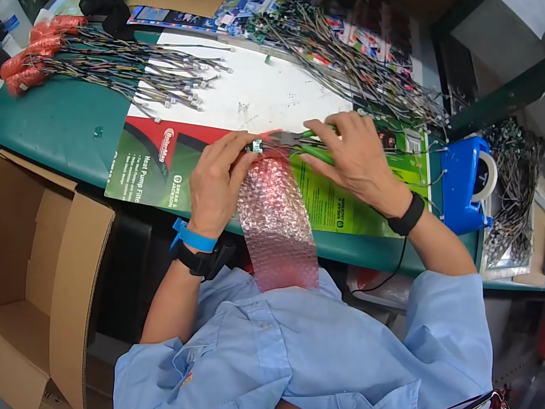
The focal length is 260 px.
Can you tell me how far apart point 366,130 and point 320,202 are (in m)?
0.141

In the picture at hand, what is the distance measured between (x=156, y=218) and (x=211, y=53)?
42.9 centimetres

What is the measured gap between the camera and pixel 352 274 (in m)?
0.763

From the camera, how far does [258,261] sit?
382 mm

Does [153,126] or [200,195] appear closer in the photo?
[200,195]

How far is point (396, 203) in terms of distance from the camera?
0.973 ft

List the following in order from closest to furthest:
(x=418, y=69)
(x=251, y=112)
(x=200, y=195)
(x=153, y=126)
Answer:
(x=200, y=195), (x=153, y=126), (x=251, y=112), (x=418, y=69)

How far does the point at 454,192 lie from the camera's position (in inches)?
17.14

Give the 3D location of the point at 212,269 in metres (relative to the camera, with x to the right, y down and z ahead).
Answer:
(-0.088, 0.097, 0.363)

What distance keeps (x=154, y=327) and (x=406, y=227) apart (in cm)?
37.2

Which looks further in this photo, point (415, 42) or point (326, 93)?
point (415, 42)

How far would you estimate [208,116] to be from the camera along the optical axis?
378mm

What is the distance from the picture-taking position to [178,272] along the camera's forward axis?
31.6 centimetres

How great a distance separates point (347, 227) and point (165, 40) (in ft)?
1.559

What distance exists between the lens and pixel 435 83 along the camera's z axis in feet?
1.561

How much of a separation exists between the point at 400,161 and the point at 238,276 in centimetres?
39.2

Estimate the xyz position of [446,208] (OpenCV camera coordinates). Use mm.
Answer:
(371, 15, 451)

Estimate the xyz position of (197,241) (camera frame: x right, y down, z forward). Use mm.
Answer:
(-98, 49, 321)

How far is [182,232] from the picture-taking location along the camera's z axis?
13.16 inches

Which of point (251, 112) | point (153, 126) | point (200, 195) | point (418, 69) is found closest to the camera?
point (200, 195)

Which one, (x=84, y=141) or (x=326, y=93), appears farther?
(x=326, y=93)

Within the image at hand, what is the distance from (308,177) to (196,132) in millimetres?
190

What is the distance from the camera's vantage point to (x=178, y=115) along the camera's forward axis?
0.366 meters
